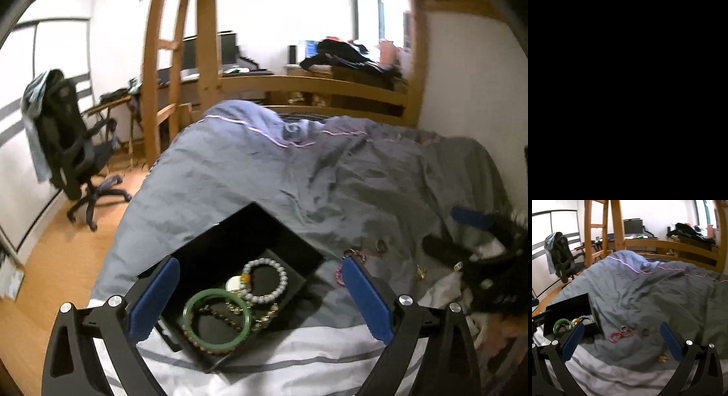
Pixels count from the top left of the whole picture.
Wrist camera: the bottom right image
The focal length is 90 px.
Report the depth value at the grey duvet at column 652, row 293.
359mm
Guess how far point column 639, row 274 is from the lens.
505mm
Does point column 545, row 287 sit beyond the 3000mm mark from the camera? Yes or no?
no
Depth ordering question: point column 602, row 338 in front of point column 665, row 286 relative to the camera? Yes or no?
yes
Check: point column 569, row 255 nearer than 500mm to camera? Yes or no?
no
